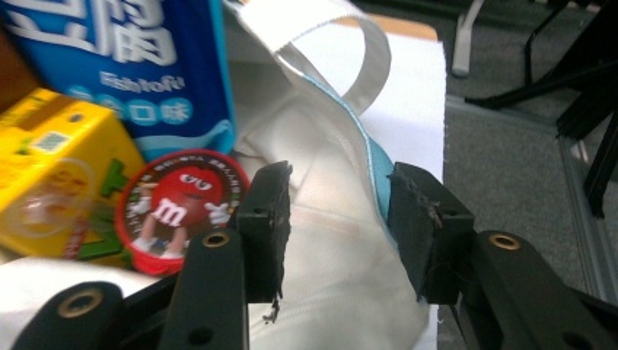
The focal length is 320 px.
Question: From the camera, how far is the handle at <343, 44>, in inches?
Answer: About 14.5 inches.

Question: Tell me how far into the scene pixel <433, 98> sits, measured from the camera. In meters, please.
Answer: About 0.319 meters.

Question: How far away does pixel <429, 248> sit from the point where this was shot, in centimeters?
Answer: About 7.3 centimeters.

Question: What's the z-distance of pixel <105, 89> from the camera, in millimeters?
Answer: About 145 millimeters.

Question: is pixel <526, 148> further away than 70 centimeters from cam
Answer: Yes.

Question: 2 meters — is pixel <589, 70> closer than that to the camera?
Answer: Yes.

